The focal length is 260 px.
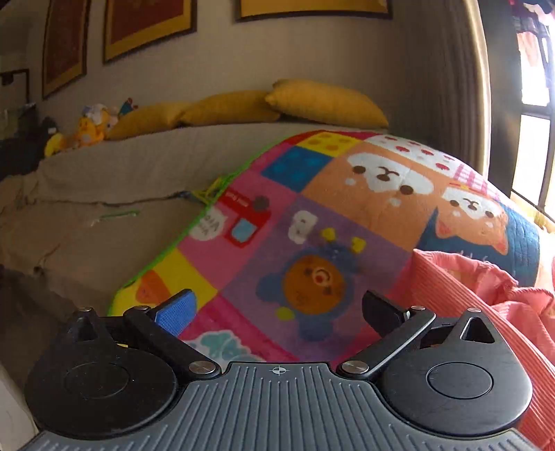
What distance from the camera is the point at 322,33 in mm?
869

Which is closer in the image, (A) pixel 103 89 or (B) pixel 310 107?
(B) pixel 310 107

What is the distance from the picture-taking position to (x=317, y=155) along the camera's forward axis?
463 mm

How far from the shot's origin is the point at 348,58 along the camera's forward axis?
89.3 cm

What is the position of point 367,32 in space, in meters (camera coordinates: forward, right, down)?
(0.820, 0.381, -0.840)

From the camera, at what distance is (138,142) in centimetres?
105.1

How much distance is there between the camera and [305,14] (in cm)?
84.2

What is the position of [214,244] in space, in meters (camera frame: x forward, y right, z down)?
(0.431, -0.107, 0.025)

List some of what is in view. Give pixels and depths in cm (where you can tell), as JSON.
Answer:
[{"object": "pink garment", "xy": [511, 331]}, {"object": "patchwork quilt", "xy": [312, 226], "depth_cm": 38.3}]

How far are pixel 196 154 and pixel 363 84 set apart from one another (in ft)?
2.49

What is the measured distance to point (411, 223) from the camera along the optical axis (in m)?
0.33

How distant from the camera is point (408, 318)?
94mm

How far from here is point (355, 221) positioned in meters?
0.36

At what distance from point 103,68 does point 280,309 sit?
173.7 cm

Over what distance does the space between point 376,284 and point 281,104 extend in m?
0.69

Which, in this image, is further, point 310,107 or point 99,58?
point 99,58

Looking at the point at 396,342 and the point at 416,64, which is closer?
the point at 396,342

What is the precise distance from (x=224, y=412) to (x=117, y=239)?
34.18 inches
